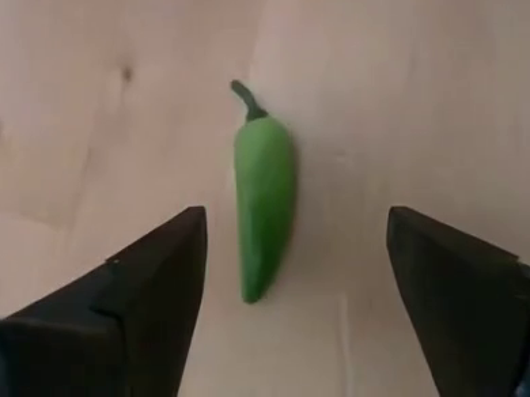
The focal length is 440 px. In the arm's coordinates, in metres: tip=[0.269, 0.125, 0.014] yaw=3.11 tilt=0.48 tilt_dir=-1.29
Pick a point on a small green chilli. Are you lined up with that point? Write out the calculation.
Small green chilli: pixel (264, 191)
Where the gripper would land: (308, 228)
Gap right in the image: about -0.012 m
Gap up in the image: about 0.011 m
Image right, in the arm's axes = (cos(yaw), sin(yaw)) = (cos(3.11), sin(3.11)) = (-1.000, 0.032)
Image up, in the arm's axes = (-sin(yaw), cos(yaw)) = (-0.032, -1.000)
Move = gap right * image right + gap up * image up = -0.012 * (-1.000, 0.032) + 0.011 * (-0.032, -1.000) = (0.012, -0.011) m
Goal = tip + move = (0.269, 0.125) + (0.012, -0.011) = (0.281, 0.114) m
Length of the move = sqrt(0.012^2 + (-0.011)^2) = 0.016 m
Lined up (within 0.02 m)? 0.016 < 0.02, so yes
